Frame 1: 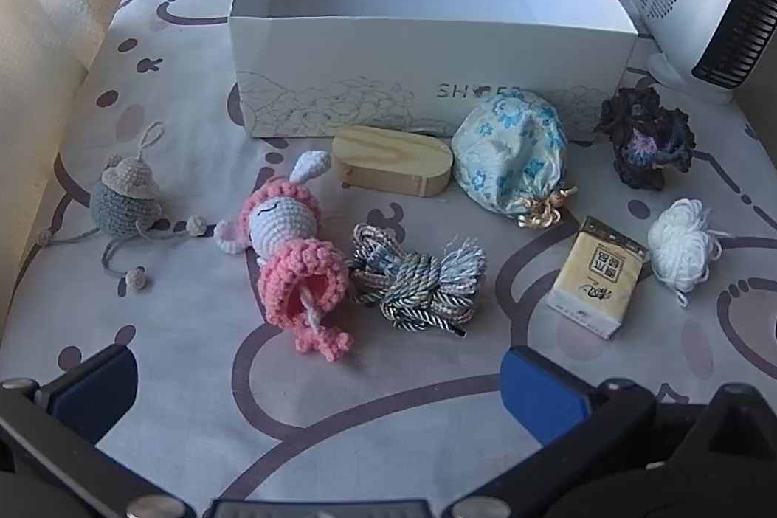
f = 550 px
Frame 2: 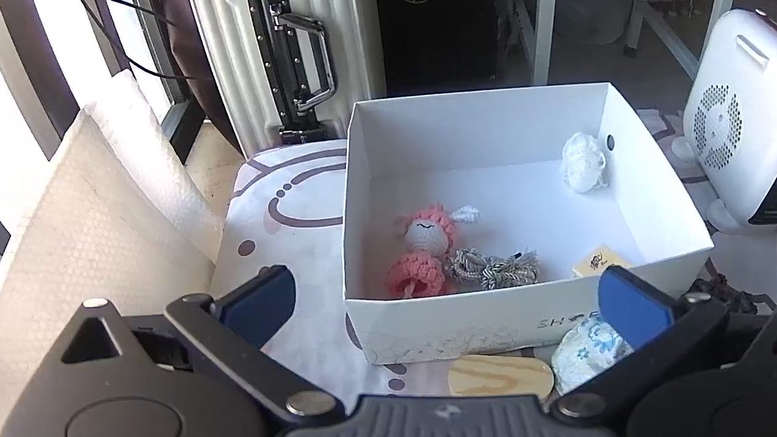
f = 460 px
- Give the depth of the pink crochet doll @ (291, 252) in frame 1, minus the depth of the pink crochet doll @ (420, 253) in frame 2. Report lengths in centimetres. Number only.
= -13.3
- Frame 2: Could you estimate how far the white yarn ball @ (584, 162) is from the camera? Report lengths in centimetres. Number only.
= 52.5
